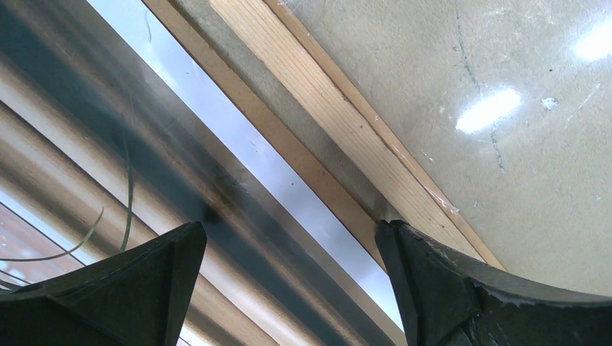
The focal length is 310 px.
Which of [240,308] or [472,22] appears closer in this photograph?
[472,22]

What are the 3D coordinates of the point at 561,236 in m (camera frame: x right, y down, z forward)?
(0.128, 0.031, 0.156)

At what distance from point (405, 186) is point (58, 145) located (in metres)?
0.164

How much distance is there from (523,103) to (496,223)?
60mm

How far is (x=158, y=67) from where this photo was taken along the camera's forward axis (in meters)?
0.128

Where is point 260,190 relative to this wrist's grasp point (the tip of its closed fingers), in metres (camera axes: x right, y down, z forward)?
(-0.016, -0.018, 0.001)

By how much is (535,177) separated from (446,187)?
0.136 feet

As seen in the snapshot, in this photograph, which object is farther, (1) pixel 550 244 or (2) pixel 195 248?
(1) pixel 550 244

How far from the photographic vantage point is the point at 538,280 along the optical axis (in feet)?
0.550

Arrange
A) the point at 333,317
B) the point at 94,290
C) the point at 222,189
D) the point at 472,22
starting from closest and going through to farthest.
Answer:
the point at 94,290 < the point at 472,22 < the point at 222,189 < the point at 333,317

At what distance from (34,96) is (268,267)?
13.4 centimetres

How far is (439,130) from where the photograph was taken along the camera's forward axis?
0.137 meters

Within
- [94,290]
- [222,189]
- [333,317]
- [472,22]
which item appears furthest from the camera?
[333,317]

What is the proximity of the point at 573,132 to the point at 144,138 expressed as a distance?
192 mm

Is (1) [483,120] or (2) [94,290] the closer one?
(2) [94,290]

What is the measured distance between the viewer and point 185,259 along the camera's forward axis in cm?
12.6

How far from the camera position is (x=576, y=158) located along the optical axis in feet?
0.459

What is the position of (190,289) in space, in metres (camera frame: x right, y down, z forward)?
(-0.051, 0.049, 0.133)

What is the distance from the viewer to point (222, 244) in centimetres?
16.2

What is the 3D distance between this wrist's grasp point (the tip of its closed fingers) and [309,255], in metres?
0.023

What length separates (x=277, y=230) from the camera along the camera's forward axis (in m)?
0.158

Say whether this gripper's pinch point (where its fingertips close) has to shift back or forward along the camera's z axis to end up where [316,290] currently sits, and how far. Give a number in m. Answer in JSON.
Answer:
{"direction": "forward", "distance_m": 0.024}

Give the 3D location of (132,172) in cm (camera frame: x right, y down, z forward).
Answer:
(-8.6, -0.2, 14.8)

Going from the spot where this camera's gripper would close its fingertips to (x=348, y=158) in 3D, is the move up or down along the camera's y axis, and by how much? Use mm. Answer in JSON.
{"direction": "up", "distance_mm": 33}

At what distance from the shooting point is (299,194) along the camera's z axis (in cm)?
14.9

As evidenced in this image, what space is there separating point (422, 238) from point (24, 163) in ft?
0.610

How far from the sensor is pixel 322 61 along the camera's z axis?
12.7cm
